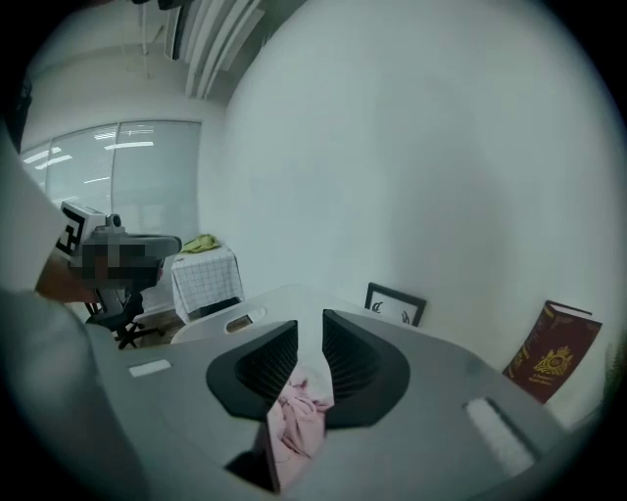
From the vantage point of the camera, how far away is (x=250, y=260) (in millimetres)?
1035

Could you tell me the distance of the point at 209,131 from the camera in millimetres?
1259

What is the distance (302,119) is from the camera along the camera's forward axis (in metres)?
0.46

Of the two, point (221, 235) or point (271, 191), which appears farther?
point (221, 235)

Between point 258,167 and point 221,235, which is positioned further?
point 221,235

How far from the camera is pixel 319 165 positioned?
448mm

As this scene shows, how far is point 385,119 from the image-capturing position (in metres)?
0.27

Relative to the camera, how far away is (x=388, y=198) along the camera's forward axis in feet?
1.05

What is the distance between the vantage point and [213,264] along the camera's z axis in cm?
121.4

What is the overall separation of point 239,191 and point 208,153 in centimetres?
100.2

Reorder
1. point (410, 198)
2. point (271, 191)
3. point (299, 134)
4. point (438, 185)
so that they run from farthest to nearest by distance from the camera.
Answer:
point (271, 191)
point (299, 134)
point (410, 198)
point (438, 185)

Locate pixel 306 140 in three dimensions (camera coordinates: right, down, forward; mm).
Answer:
(-24, -387, 468)

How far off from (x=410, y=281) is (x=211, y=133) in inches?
87.78

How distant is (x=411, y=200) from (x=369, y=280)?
0.760ft

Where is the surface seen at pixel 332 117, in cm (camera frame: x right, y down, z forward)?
(6.1, -40.2, 37.2)

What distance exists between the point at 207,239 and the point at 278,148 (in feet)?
4.63

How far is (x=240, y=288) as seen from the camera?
1.44 m
